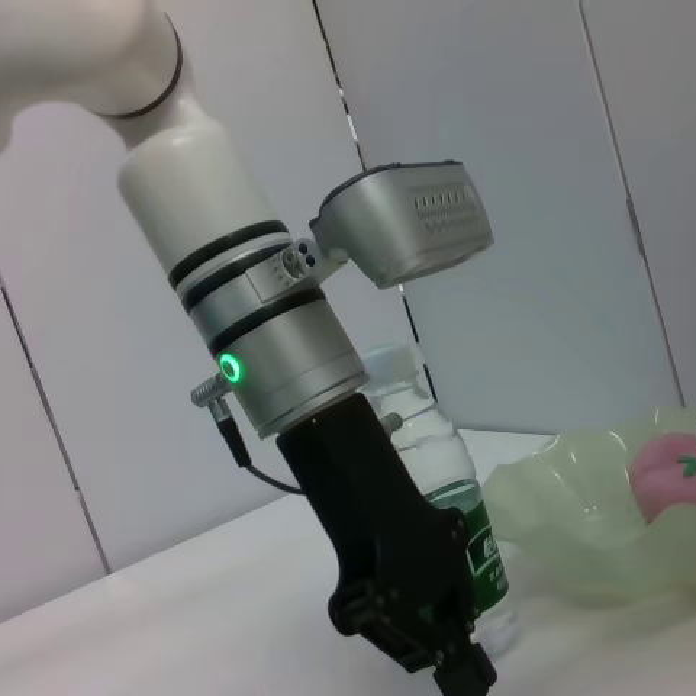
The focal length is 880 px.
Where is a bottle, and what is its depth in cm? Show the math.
Position in the image: (431, 448)
Edge pixels: (382, 347), (514, 640)
Apparent size = sqrt((514 - 382)^2 + (640 - 347)^2) = 321 px
Physical size: about 17.8 cm
Depth = focal length * physical size / apparent size = 880 * 17.8 / 321 = 48.8 cm
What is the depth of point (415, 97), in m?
0.891
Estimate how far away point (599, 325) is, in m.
0.775
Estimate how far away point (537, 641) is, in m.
0.486
